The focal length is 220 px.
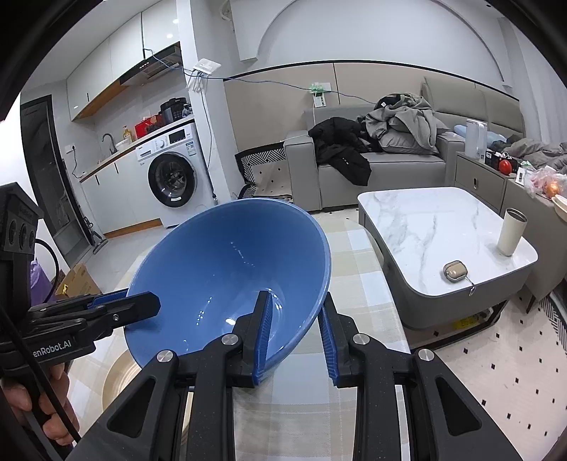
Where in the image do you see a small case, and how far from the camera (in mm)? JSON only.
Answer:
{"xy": [455, 271], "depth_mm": 465}

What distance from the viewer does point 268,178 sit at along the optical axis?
8.633ft

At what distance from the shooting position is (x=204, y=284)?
0.691ft

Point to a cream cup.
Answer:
(510, 231)

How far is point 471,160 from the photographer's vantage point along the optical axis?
991 millimetres

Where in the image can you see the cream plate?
(117, 376)

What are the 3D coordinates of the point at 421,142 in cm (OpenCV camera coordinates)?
(115.7, -91.1, 155.0)

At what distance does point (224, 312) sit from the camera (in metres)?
0.21

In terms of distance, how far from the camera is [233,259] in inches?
8.68

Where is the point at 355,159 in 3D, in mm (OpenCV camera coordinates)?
(460, -619, 1470)

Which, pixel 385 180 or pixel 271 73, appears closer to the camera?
pixel 385 180

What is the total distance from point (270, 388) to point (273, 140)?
8.500ft

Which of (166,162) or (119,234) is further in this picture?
(119,234)

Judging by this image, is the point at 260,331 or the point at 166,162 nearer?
the point at 260,331

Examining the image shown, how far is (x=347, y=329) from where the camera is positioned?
8.7 cm

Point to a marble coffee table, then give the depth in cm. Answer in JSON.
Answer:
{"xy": [425, 220], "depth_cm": 73.3}

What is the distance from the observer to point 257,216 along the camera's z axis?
0.682ft

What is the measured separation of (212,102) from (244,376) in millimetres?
2185

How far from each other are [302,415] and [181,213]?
2238 mm

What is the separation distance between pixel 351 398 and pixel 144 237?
2.60 meters

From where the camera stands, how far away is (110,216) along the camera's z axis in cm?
217.8
